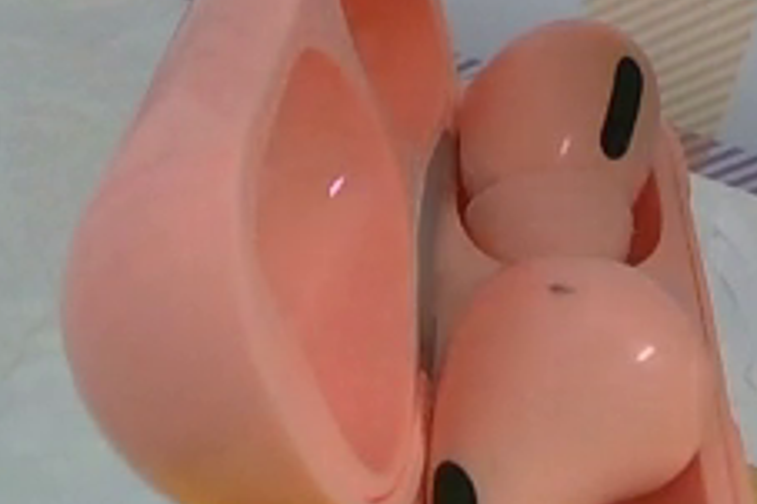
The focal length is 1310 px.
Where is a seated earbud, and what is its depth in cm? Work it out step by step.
Position in the image: (571, 385)
Endpoints: (435, 410), (700, 447)
Apparent size = sqrt((700 - 435)^2 + (447 - 410)^2) = 268 px
True size: about 1.4 cm
Distance = focal length * true size / apparent size = 1310 * 1.4 / 268 = 6.8 cm
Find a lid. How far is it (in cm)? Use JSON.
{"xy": [238, 282], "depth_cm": 5.7}
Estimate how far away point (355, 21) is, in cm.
9.1
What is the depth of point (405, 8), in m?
0.10
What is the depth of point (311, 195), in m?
0.07
